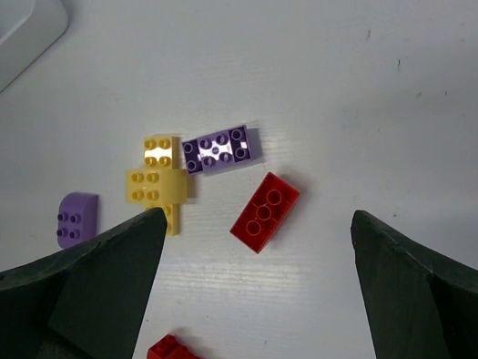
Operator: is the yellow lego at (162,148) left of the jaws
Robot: Yes
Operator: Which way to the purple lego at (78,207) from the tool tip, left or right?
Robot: left
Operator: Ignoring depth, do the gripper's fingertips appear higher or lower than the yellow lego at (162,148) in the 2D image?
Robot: Lower
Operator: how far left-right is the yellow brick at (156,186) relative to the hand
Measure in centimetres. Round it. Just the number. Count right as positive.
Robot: -10
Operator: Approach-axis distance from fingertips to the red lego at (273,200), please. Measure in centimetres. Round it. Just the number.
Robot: 10
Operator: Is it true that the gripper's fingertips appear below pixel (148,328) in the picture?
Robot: No
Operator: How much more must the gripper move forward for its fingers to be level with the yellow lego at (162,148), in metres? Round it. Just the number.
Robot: 0.15
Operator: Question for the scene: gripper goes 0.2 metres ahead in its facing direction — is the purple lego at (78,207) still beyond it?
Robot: No
